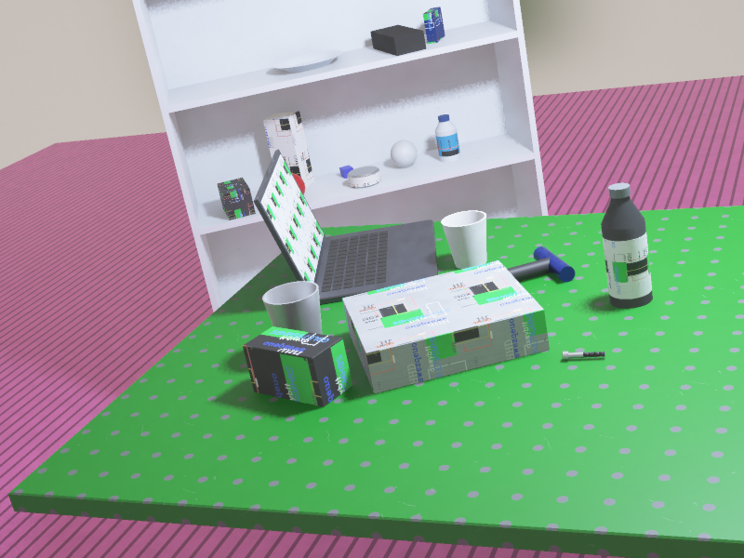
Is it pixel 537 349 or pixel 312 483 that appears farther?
pixel 537 349

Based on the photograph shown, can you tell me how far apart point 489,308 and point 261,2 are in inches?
61.30

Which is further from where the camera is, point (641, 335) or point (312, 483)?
point (641, 335)

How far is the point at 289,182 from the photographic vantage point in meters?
1.994

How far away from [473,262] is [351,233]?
13.41 inches

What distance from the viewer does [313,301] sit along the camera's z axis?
5.200 feet

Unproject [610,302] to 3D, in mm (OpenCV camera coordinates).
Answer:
(352, 35, 1590)

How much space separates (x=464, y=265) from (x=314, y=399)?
47.3cm

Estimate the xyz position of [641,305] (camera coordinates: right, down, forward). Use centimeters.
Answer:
(39.0, 3.8, 156.1)

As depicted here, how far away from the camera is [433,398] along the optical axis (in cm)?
141.9

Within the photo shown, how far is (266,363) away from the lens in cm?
149.2

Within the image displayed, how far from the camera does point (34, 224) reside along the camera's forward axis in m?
5.612

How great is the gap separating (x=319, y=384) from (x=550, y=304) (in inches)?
15.77

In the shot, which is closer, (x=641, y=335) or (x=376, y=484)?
(x=376, y=484)

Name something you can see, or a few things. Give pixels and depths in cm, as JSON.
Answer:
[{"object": "box", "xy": [298, 365], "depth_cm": 145.2}, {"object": "cup", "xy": [295, 312], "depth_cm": 157.2}]

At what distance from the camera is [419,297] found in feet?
5.208

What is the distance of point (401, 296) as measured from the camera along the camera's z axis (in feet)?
5.263

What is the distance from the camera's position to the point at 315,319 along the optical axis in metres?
1.597
